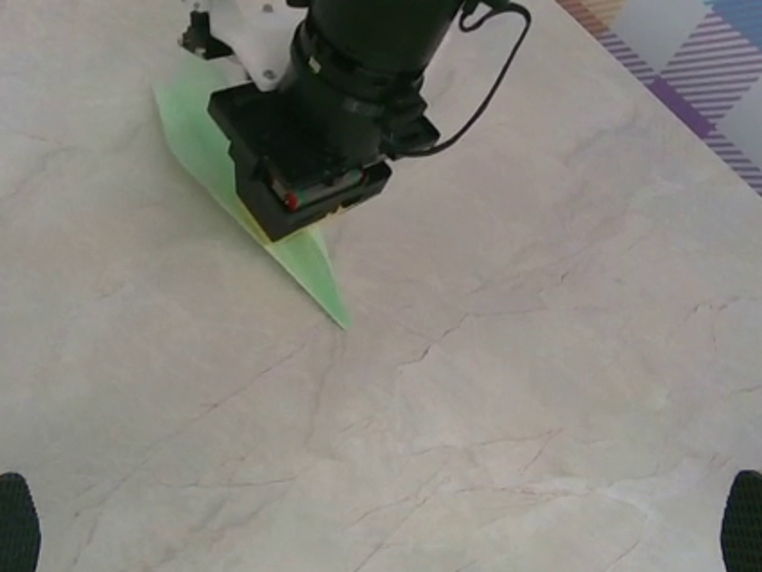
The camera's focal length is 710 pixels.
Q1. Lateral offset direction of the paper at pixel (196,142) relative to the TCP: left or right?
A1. left

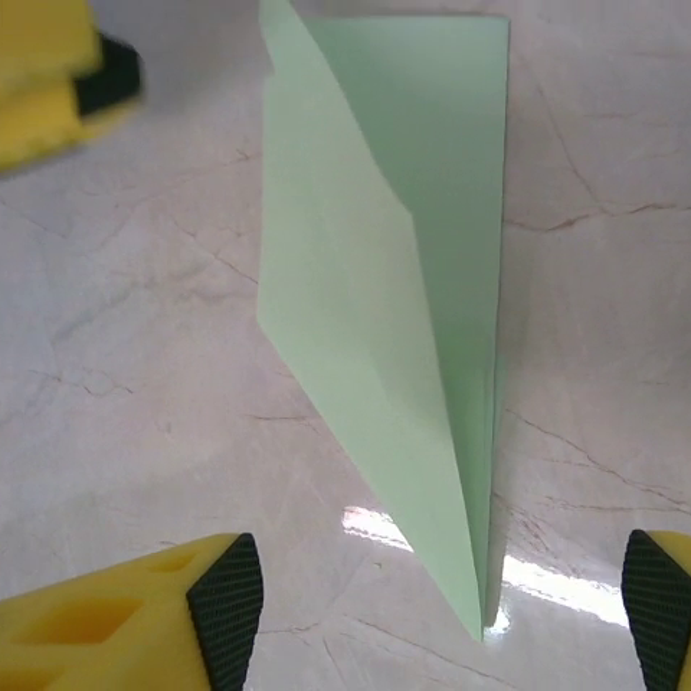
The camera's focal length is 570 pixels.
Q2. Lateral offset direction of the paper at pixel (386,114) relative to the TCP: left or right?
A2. left

